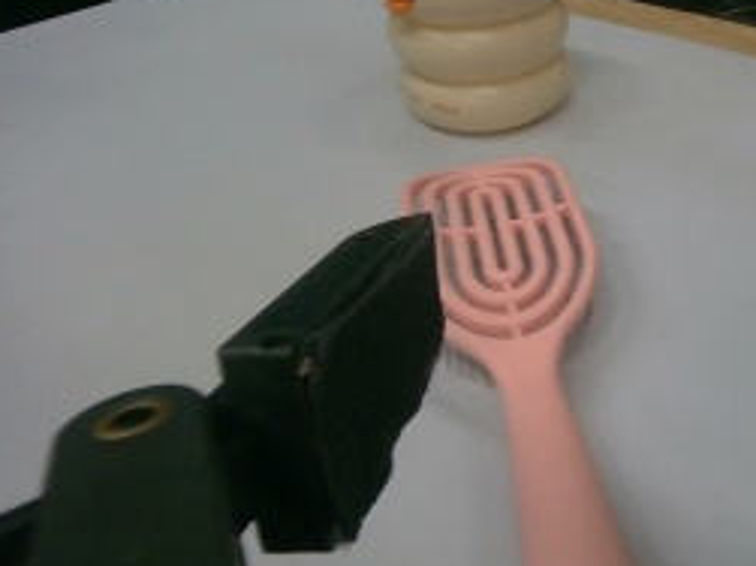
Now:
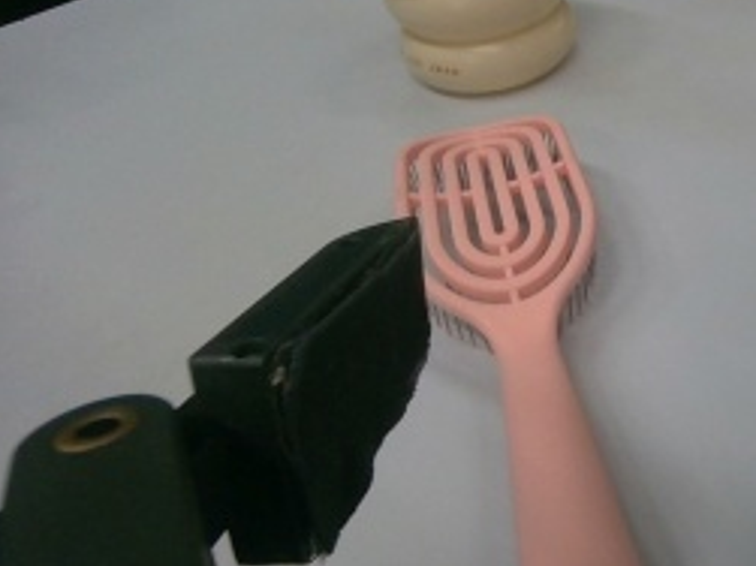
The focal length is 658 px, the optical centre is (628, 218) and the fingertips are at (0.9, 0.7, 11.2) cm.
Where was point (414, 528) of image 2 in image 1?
[414, 560]
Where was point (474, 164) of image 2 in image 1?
[477, 201]
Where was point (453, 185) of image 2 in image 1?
[457, 220]
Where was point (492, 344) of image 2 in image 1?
[494, 377]
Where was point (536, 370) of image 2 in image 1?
[539, 401]
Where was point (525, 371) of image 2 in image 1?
[528, 402]
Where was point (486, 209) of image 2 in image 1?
[489, 245]
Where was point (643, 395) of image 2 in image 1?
[638, 432]
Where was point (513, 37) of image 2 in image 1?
[513, 81]
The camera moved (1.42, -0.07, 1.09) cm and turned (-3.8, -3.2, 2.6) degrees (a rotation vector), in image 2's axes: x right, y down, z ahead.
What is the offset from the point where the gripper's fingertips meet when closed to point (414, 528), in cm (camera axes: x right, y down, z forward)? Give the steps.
Match in image 1: (414, 560)
Lens distortion: small
With the camera's turn undone = (414, 560) rotated by (3.8, 3.2, -2.6) degrees = (474, 510)
Shift in x = 474 - 414 = 60 px
Pixels from centre = 474 - 628 = -154 px
Depth = (focal length × move right - pixels from centre × move ahead) / shift = (658 × 1.42 - (-154) × 1.09) / 60 = (934.36 - (-167.86)) / 60 = 1102.22 / 60 = 18.4 cm
Right of the camera = (x - centre x) × depth / focal length = (414 - 628) × 18.4 / 658 = -6.0 cm
Down from the camera = (y - centre y) × depth / focal length = (528 - 218) × 18.4 / 658 = 8.7 cm
From the fingertips = (right, down, depth) - fingertips = (-6.0, 8.7, 18.4) - (0.9, 0.7, 11.2) = (-6.9, 8.0, 7.2) cm
Would the fingertips close on that exact spot? no
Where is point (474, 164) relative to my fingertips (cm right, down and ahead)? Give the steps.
Match in image 1: (477, 201)
Lens distortion: small
With the camera's turn undone = (477, 201) rotated by (3.8, 3.2, -2.6) degrees = (513, 164)
Shift in x = 513 - 474 = 39 px
Pixels from centre = 513 - 628 = -115 px
Depth = (focal length × move right - pixels from centre × move ahead) / shift = (658 × 1.42 - (-115) × 1.09) / 39 = (934.36 - (-125.35)) / 39 = 1059.71 / 39 = 27.2 cm
Right of the camera = (x - centre x) × depth / focal length = (474 - 628) × 27.2 / 658 = -6.4 cm
Down from the camera = (y - centre y) × depth / focal length = (164 - 218) × 27.2 / 658 = -2.2 cm
From the fingertips = (right, down, depth) - fingertips = (-6.4, -2.2, 27.2) - (0.9, 0.7, 11.2) = (-7.3, -2.9, 16.0) cm
Would the fingertips close on that exact spot? no
